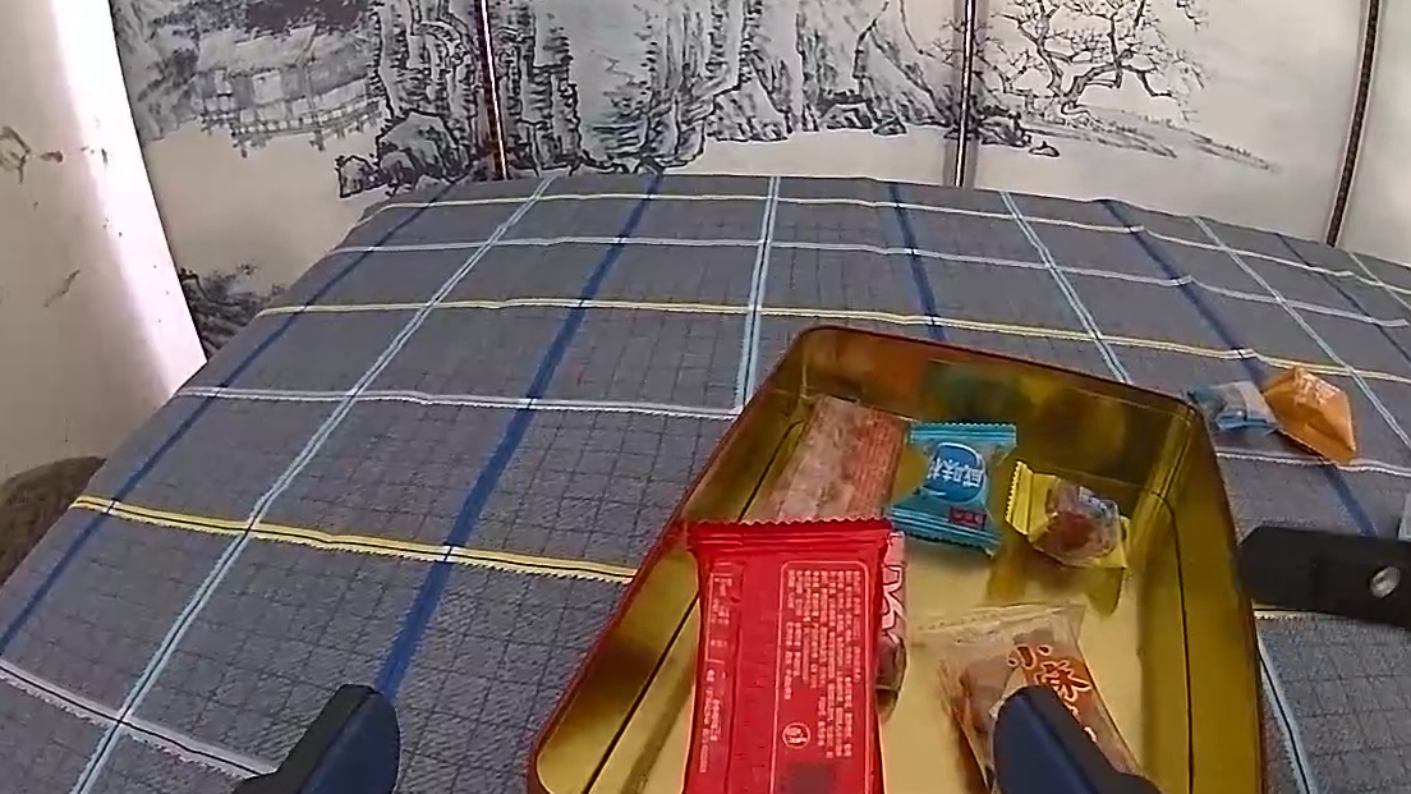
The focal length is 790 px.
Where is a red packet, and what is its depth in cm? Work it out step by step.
Pixel: (787, 694)
Endpoints: (693, 705), (879, 710)
Apparent span = sqrt((879 - 693)^2 + (710 - 705)^2) = 186 px
Actual span: about 5.1 cm
Depth = focal length * actual span / apparent span = 790 * 5.1 / 186 = 21.7 cm
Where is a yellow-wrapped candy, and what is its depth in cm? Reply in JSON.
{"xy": [1069, 514], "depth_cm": 26.8}
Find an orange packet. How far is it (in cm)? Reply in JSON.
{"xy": [1311, 412], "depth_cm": 31.7}
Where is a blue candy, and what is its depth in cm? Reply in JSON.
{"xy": [954, 476], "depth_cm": 28.7}
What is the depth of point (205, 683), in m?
0.243
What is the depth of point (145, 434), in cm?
38.2
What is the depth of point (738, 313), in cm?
45.3
